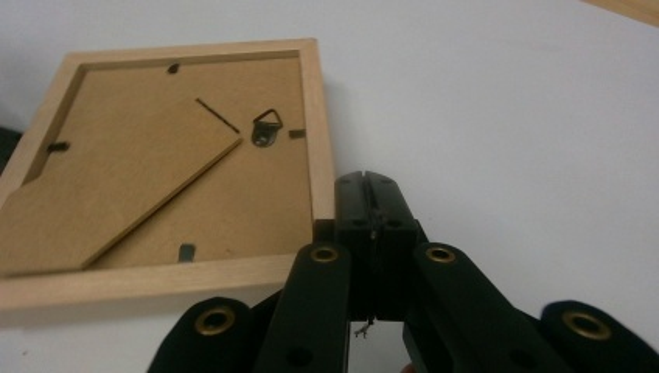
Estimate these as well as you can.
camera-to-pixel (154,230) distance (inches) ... 4.6
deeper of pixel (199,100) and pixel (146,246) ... pixel (199,100)
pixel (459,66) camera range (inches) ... 8.0
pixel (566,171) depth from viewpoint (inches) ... 6.3
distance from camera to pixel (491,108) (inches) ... 7.2
